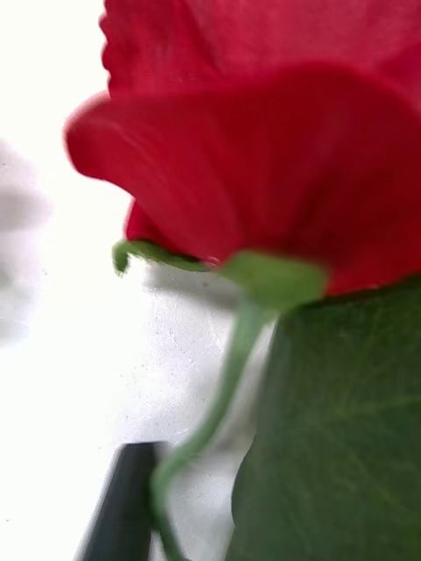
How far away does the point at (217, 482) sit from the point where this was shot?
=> From where the picture was taken, the point at (217, 482) is about 100 millimeters away.
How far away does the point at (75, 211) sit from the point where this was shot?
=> From where the picture was taken, the point at (75, 211) is about 96 millimeters away.
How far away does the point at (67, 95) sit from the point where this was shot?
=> From where the picture was taken, the point at (67, 95) is about 93 millimeters away.
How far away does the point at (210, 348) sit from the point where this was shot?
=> From where the picture was taken, the point at (210, 348) is about 99 millimeters away.
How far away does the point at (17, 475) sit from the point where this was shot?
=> From where the picture was taken, the point at (17, 475) is about 103 millimeters away.
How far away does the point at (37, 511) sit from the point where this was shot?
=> From where the picture was taken, the point at (37, 511) is about 104 millimeters away.
